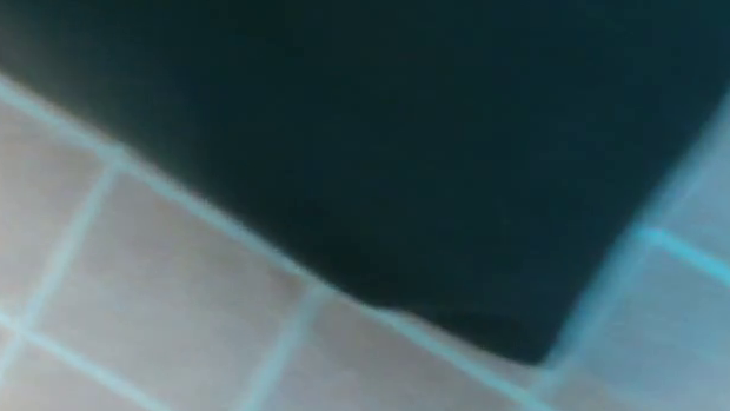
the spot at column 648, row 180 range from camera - 0.192 m
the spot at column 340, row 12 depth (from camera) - 0.193 m
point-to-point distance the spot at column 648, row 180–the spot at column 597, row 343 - 0.033 m
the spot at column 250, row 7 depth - 0.195 m
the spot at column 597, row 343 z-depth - 0.201 m
